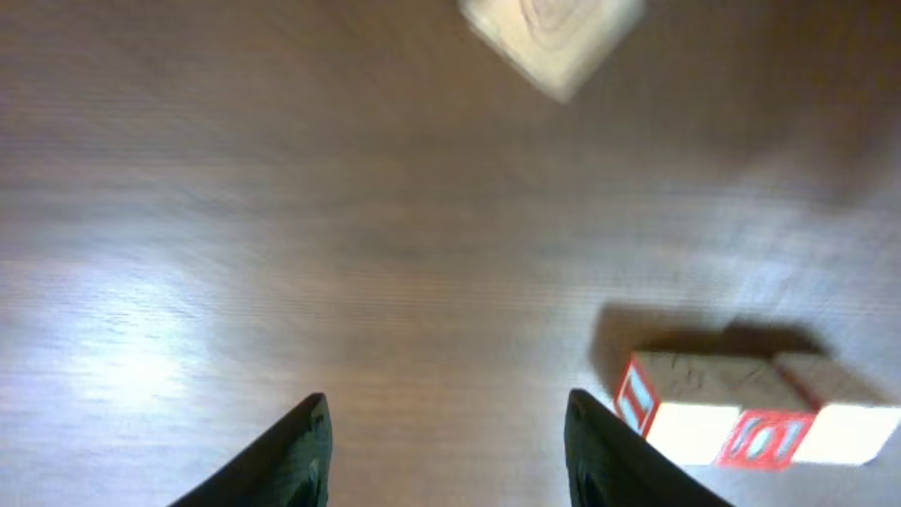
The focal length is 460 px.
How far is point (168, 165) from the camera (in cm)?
15.4
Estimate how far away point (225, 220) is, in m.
0.163
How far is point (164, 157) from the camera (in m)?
0.153
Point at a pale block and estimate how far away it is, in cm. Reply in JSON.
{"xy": [859, 417], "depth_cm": 16.9}
